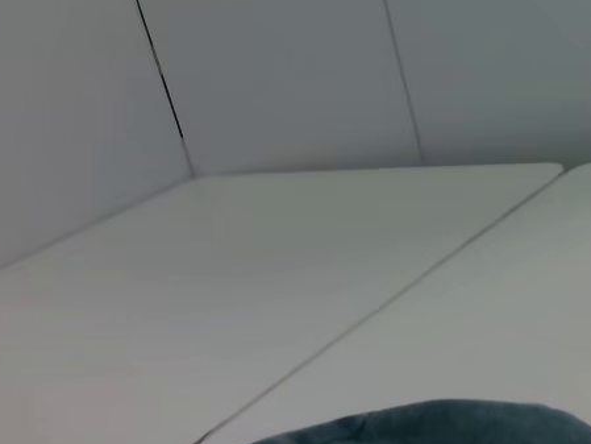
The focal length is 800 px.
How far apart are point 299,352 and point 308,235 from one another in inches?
9.20

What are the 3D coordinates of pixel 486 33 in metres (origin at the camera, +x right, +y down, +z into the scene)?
(0.181, -0.180, 0.780)

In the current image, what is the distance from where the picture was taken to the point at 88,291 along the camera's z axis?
31.09 inches

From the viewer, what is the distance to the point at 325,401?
46.7 centimetres

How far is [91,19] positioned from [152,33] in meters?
0.09

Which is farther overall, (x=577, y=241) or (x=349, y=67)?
(x=349, y=67)

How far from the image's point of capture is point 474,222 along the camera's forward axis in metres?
0.67

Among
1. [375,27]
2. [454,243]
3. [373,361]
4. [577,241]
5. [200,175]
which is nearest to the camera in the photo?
[373,361]

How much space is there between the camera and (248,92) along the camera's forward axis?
100.2cm

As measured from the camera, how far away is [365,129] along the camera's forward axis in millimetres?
913

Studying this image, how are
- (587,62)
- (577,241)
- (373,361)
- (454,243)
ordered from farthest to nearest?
(587,62) → (454,243) → (577,241) → (373,361)

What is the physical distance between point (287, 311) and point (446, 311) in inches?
5.06

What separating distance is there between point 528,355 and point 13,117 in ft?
2.31

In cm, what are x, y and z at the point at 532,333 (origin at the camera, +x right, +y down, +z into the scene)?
(13.5, 6.4, 47.2)

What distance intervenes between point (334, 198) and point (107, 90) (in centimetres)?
37.0

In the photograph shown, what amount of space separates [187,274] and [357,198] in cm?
19.3

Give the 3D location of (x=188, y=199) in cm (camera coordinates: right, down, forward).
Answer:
(-13.8, -2.9, 103.1)

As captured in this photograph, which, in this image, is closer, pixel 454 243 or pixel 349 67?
pixel 454 243

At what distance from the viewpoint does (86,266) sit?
0.87m

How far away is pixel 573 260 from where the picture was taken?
0.55 m

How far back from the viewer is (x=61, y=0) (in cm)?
97.4

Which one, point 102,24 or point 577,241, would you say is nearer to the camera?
point 577,241

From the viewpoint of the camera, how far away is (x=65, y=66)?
0.98 m
